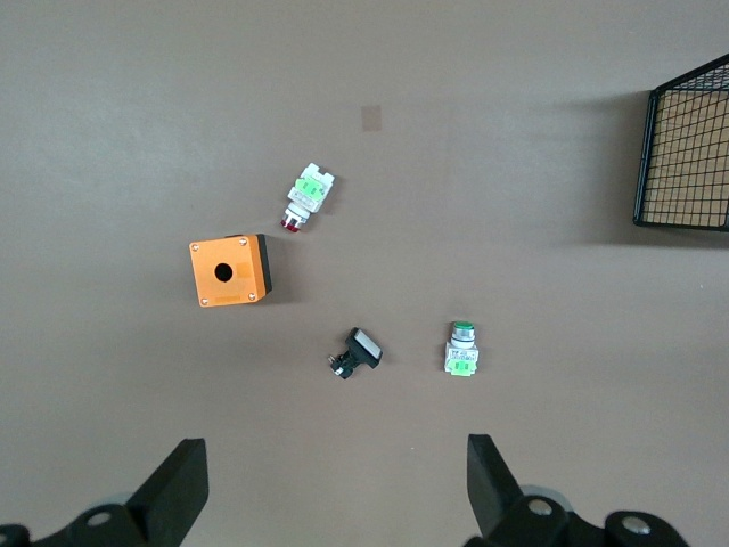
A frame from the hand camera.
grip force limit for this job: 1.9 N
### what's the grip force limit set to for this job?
the grip force limit is 1.9 N.

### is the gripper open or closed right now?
the gripper is open.

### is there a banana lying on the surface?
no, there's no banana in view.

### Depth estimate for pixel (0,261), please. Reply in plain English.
The picture puts pixel (0,261) at a depth of 23.2in.

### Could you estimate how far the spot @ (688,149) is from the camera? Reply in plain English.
From the lens, the spot @ (688,149) is about 20.0in away.

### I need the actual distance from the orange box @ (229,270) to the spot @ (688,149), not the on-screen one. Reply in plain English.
Between the orange box @ (229,270) and the spot @ (688,149), the distance is 21.7in.

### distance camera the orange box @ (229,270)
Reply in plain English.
Seen from the camera, the orange box @ (229,270) lies at a depth of 20.0in.

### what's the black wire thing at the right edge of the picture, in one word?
basket

